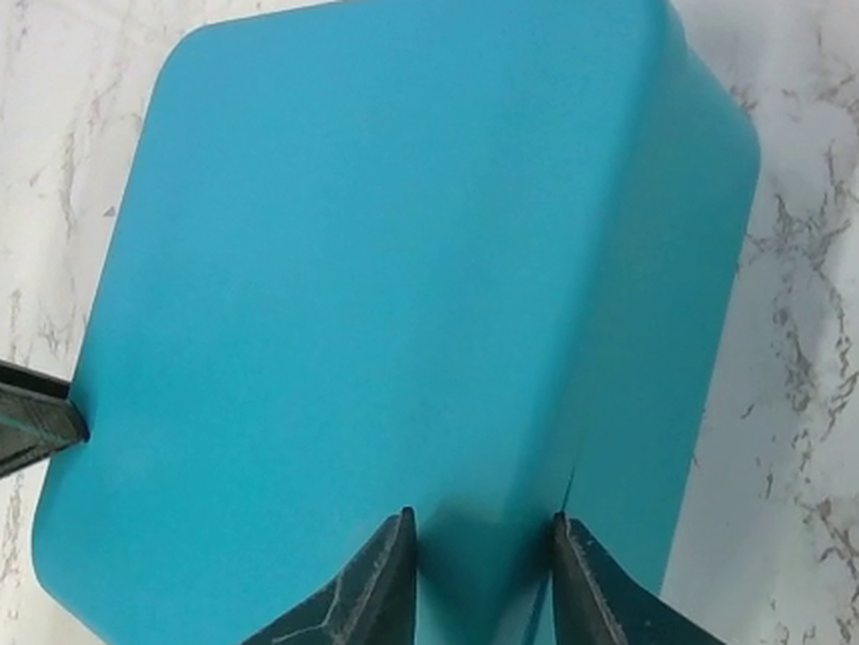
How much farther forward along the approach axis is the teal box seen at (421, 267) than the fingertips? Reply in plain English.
The along-axis distance from the fingertips to the teal box seen at (421, 267) works out to 0.057m.
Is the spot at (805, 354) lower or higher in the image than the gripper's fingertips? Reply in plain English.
The spot at (805, 354) is higher in the image.
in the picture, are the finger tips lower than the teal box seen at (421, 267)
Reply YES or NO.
YES.
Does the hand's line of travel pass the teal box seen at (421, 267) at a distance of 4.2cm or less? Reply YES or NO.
YES.
